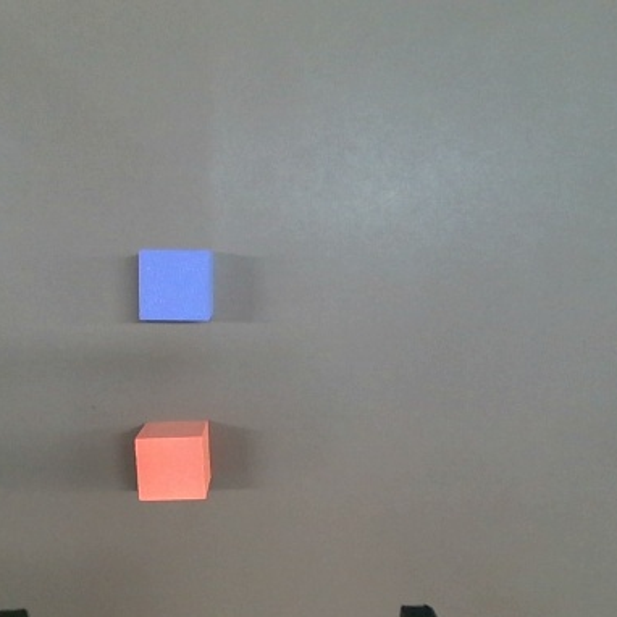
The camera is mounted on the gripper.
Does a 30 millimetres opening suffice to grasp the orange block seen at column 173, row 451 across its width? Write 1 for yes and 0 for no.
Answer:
0
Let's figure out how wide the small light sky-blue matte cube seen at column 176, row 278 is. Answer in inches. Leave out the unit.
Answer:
2.4
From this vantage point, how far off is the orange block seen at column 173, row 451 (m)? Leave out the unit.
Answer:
0.566
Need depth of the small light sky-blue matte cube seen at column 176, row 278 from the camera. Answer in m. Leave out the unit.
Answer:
0.531
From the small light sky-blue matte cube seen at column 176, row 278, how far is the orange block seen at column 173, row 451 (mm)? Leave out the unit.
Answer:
154
